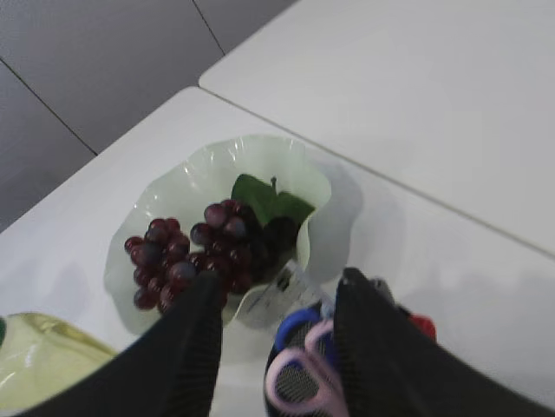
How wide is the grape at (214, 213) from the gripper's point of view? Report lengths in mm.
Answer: 18 millimeters
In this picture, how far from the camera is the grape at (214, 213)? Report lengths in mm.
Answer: 322 millimeters
